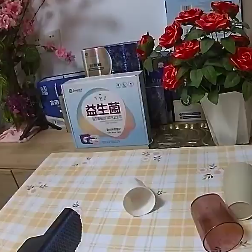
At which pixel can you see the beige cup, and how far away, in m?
(241, 189), 0.439 m

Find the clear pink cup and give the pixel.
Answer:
[216,224]

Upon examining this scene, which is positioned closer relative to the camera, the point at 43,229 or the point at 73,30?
the point at 43,229

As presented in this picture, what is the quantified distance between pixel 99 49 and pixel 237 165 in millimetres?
634

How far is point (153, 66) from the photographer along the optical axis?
0.707 metres

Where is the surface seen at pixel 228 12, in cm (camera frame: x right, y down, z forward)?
(25.3, -30.0, 60.0)

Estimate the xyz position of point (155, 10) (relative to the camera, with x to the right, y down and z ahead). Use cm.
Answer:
(9.8, -45.7, 96.5)

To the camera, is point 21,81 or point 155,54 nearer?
point 155,54

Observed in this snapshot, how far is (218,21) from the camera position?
1.741 feet

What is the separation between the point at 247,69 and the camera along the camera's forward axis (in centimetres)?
55.1

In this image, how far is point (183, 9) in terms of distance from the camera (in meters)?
0.855

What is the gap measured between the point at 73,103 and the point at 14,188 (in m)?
0.434

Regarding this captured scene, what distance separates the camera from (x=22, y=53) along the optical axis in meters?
1.061

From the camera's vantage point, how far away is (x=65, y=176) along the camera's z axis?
715 mm

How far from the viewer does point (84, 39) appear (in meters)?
1.096

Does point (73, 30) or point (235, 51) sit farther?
point (73, 30)

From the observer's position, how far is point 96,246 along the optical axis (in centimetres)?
45.4

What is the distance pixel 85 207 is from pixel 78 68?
73.9cm

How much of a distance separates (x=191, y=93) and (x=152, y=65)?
0.132 meters
